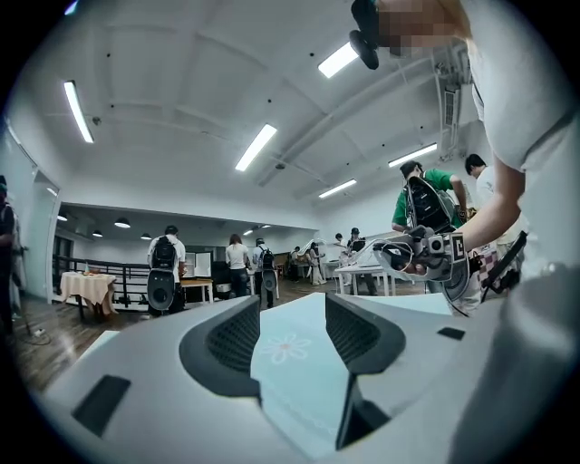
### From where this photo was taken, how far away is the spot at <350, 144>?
approximately 2.93 m

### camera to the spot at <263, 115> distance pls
approximately 2.15 m

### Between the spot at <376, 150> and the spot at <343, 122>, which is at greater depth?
the spot at <376, 150>

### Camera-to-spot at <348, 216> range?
approximately 4.74 m

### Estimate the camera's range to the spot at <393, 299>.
approximately 0.54 m

